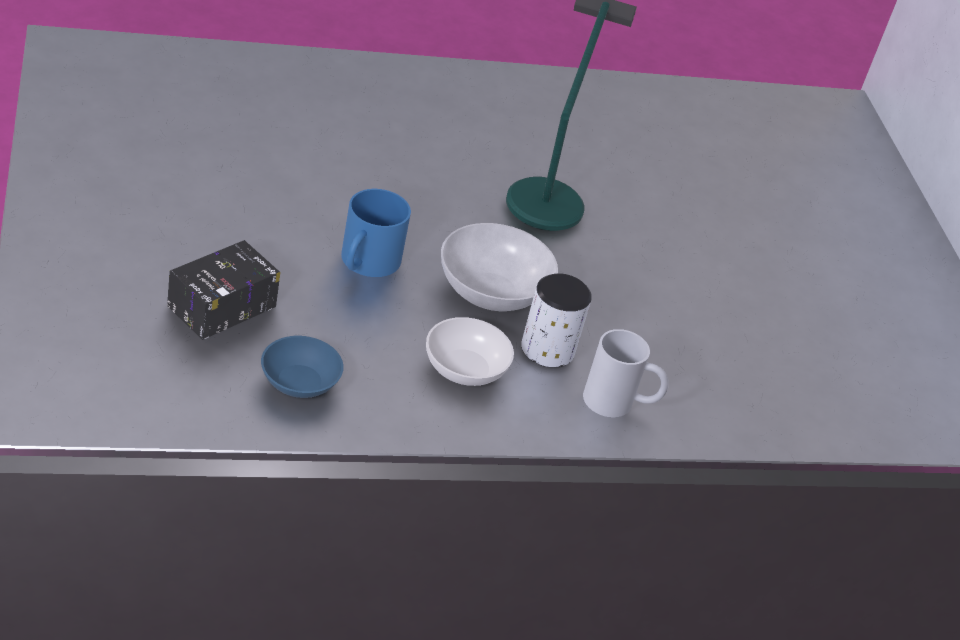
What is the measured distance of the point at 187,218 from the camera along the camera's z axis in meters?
2.193

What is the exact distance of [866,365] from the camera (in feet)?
7.295

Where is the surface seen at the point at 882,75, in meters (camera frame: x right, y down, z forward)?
(0.703, -0.427, 2.739)

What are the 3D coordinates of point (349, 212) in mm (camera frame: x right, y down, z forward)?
(-178, -146, 2135)

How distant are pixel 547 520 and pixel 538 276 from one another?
779mm

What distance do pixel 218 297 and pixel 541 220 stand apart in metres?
0.544

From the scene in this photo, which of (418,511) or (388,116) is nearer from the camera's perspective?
(418,511)

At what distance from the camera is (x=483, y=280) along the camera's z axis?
220.3 cm

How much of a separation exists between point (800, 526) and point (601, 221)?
91.8 cm

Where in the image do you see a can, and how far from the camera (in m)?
(556, 320), 2.038 m

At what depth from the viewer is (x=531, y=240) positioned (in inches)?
87.25

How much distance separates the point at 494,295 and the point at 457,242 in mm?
93

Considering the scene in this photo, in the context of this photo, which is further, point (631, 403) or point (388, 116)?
point (388, 116)

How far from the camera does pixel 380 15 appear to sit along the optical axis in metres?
3.937

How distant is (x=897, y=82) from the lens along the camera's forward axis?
8.807 ft

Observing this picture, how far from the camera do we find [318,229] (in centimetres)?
222.8

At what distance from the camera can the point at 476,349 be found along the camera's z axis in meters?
2.089

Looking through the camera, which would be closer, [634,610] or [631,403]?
[634,610]
